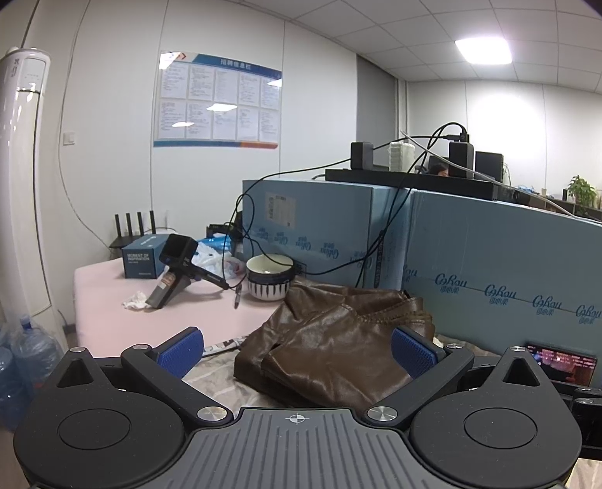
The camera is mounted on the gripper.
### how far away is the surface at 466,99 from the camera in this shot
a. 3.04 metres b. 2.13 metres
a

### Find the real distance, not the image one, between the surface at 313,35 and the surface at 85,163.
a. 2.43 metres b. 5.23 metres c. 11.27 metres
a

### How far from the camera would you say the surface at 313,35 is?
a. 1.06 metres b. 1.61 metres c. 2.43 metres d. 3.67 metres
c

